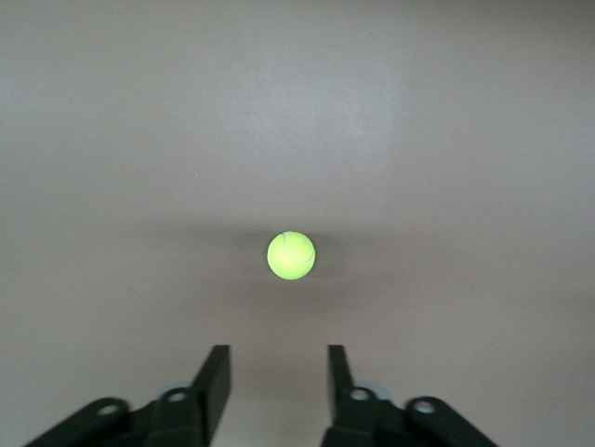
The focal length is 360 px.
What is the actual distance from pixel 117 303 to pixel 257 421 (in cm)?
29.0

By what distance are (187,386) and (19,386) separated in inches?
24.97

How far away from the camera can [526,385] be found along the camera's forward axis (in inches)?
22.38

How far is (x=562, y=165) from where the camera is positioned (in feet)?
1.650

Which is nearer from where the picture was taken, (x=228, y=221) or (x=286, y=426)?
(x=228, y=221)

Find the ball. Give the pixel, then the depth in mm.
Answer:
(292,256), 438 mm

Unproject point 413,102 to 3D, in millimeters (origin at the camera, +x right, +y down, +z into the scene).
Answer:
(153, -169, 486)

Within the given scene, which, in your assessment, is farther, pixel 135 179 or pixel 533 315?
pixel 533 315

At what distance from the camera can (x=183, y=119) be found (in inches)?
19.30

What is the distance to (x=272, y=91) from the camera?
483mm

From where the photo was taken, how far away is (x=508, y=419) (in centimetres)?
58.0

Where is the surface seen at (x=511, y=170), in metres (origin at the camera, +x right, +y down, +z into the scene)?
(0.298, -0.080, 0.504)

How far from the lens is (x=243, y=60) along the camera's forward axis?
475 mm

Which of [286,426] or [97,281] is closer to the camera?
[97,281]

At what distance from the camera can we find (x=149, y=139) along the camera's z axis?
1.626ft

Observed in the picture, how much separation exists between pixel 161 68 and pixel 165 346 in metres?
0.405

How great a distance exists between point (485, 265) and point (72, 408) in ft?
2.246

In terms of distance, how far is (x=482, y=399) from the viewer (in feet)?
1.878
